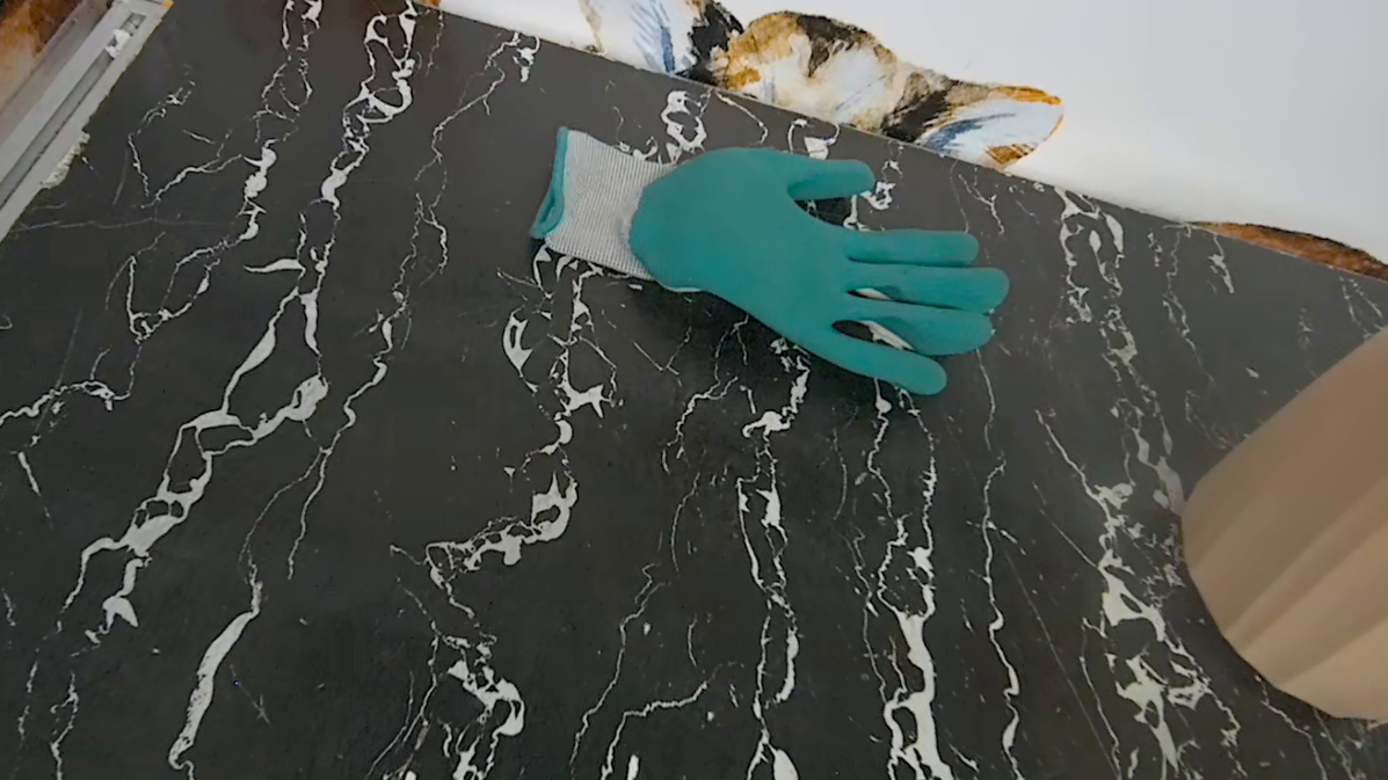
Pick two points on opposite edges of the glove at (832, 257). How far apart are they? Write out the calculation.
True size ≈ 21.7 cm
Endpoints: (558, 147), (991, 321)
Apparent size = √((991 − 558)² + (321 − 147)²) = 467 px
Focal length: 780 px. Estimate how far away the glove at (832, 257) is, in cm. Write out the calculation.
Distance from the camera = focal length × true size / apparent size = 780 × 21.7 / 467 = 36.2 cm
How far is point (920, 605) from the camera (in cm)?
31.2
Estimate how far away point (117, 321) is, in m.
0.312
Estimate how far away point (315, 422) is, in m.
0.306
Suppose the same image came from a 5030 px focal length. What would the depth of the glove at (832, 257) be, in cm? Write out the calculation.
Distance from the camera = focal length × true size / apparent size = 5030 × 21.7 / 467 = 233.7 cm
